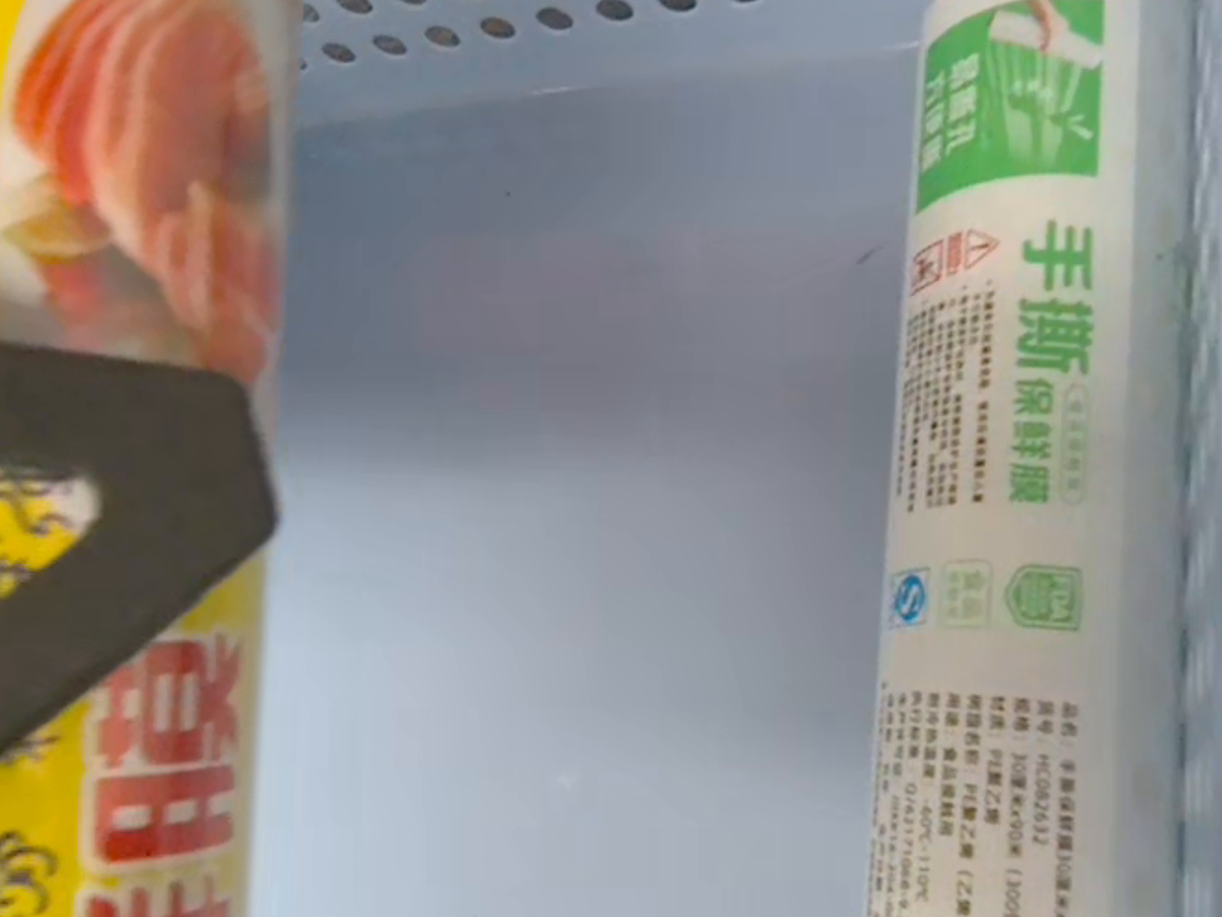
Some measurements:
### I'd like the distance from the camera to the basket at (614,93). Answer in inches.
Approx. 11.8 in.

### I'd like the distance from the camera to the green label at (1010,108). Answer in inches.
Approx. 8.3 in.

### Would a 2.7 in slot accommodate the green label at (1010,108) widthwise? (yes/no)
Yes.

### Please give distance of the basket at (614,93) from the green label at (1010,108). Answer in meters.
Approx. 0.116 m.

